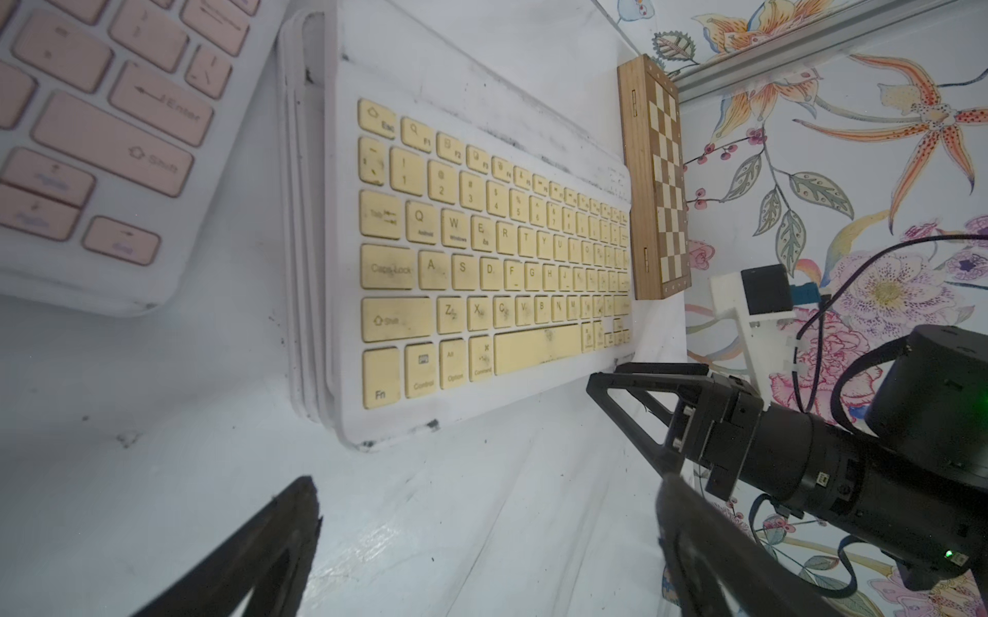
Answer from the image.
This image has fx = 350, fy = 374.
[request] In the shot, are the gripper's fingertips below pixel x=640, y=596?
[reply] no
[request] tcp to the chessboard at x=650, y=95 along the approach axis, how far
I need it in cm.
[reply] 35.6
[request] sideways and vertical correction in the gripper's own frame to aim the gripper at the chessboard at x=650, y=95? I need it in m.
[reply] 0.170 to the right, 0.105 up
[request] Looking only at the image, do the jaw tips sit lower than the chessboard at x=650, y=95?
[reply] yes
